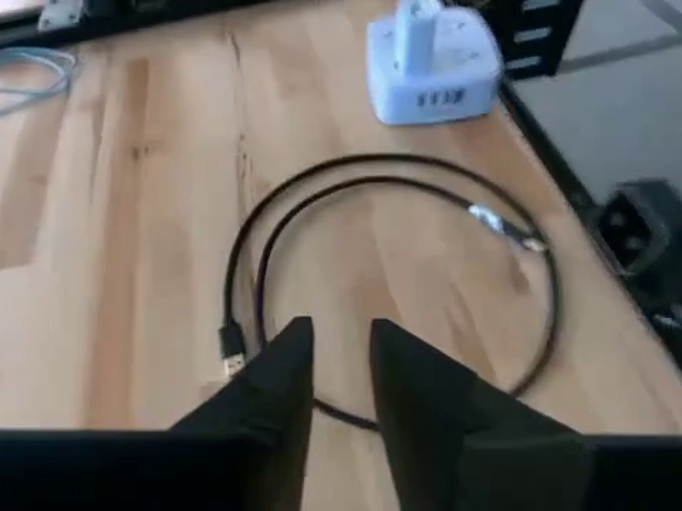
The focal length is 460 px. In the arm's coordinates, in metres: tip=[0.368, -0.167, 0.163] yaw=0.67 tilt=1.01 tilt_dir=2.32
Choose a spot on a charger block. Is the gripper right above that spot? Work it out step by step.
Charger block: at (446, 94)
Where the gripper would land: (361, 489)
Error right in the image ~ 0.094 m
Error up in the image ~ 0.278 m
Image right, in the arm's axes = (cos(yaw), sin(yaw)) = (cos(0.67), sin(0.67)) = (0.784, 0.621)
Image up, in the arm's axes = (-sin(yaw), cos(yaw)) = (-0.621, 0.784)
Move = error right * image right + error up * image up = 0.094 * (0.784, 0.621) + 0.278 * (-0.621, 0.784) = (-0.099, 0.276) m
Goal = tip + move = (0.368, -0.167) + (-0.099, 0.276) = (0.269, 0.109) m
Length of the move = sqrt((-0.099)**2 + 0.276**2) = 0.293 m
Lined up (within 0.02 m)? 0.293 >= 0.02, so no
